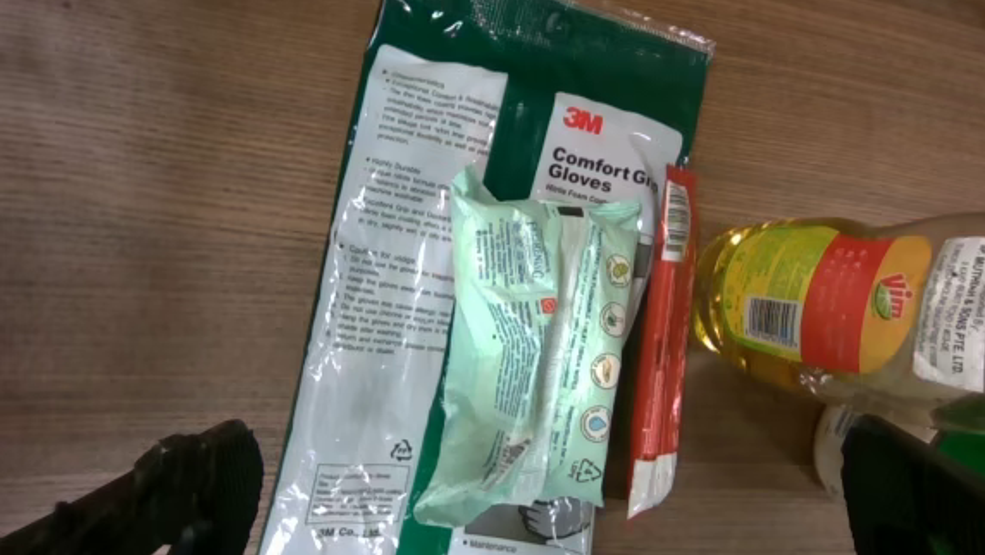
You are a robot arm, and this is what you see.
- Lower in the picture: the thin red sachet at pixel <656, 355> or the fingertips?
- The fingertips.
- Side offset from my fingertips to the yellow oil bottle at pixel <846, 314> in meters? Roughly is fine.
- Right by 0.09 metres.
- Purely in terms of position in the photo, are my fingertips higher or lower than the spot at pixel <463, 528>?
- Higher.
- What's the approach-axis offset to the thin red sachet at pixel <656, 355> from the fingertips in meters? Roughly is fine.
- 0.12 metres.
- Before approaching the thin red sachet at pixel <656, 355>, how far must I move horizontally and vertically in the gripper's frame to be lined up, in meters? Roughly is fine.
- Right by 0.04 metres, then down by 0.07 metres.
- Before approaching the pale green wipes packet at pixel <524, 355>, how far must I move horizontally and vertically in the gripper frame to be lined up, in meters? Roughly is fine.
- Left by 0.01 metres, then down by 0.04 metres.
